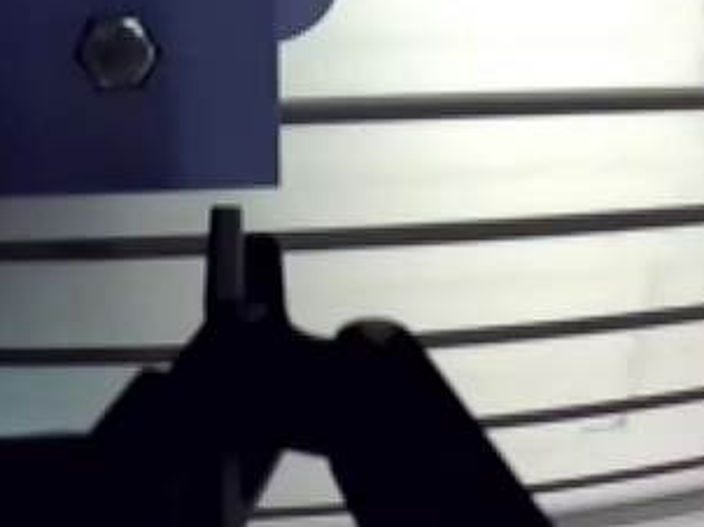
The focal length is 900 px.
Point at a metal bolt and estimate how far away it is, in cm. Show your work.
Location: (115, 54)
Endpoints: (78, 53), (157, 53)
Span in pixels = 157 - 78 = 79 px
Actual span ~ 1.8 cm
Distance = focal length * actual span / span in pixels = 900 * 1.8 / 79 = 20.5 cm
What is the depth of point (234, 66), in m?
0.20
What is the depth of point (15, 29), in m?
0.20
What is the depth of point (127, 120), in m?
0.21
